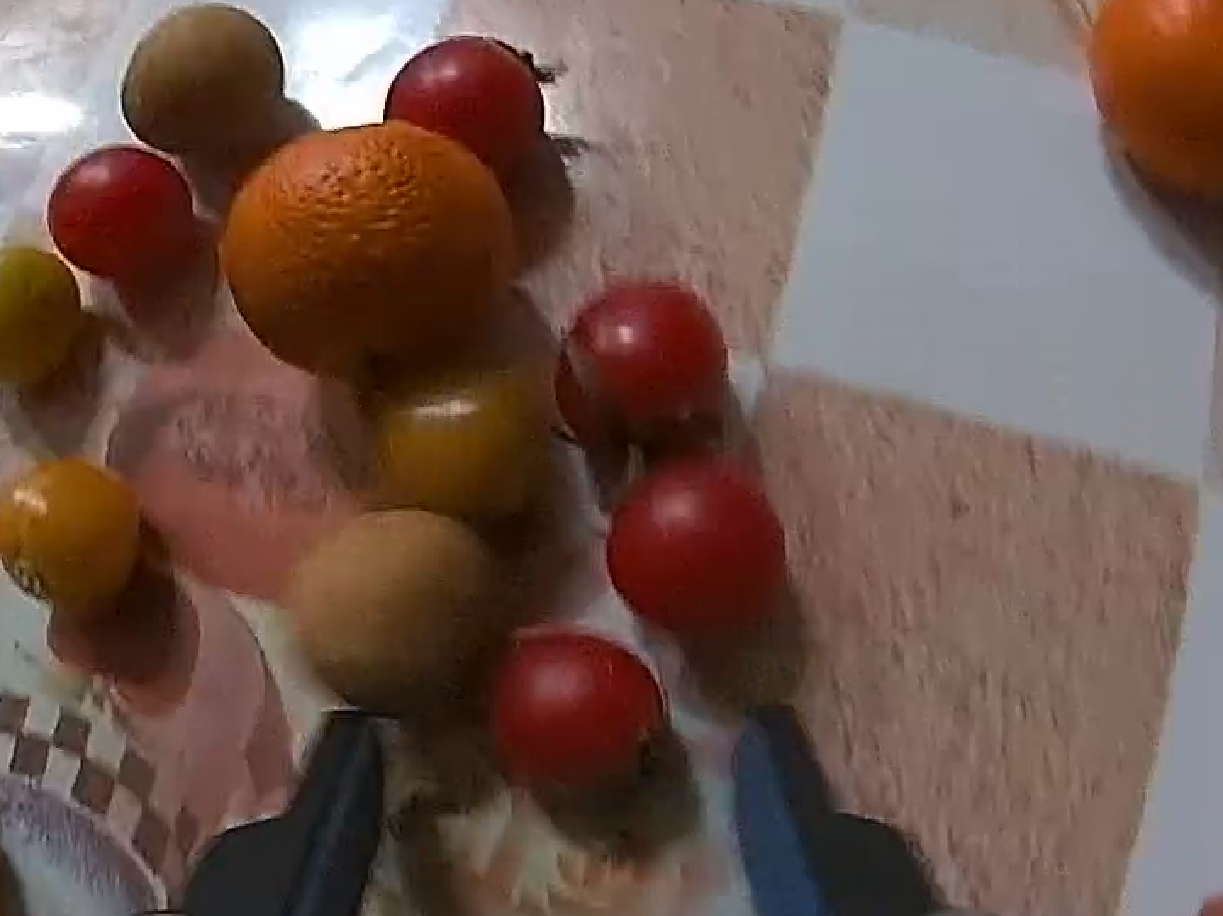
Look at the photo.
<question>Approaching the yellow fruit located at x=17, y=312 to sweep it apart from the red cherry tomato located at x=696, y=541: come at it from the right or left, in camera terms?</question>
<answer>Right</answer>
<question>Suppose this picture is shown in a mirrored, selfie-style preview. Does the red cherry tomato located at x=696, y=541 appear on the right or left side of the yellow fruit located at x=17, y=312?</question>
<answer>Left</answer>
